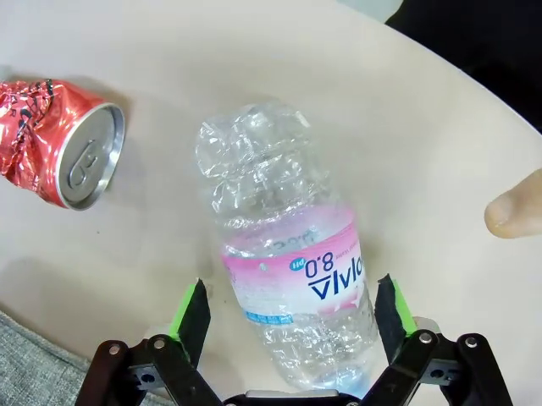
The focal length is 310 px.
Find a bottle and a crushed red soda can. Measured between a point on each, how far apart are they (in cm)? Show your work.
Bottle: pixel (292, 258), depth ≈ 11.2 cm
Crushed red soda can: pixel (61, 133), depth ≈ 9.7 cm
Difference in the image plane ≈ 10.2 cm
Depth difference = 11.2 - 9.7 = 1.5 cm
Distance = √(difference in the image plane² + depth difference²) = √(10.2² + 1.5²) = 10.3 cm
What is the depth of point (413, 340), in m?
0.092
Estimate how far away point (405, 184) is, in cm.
15.2
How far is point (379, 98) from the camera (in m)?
0.142
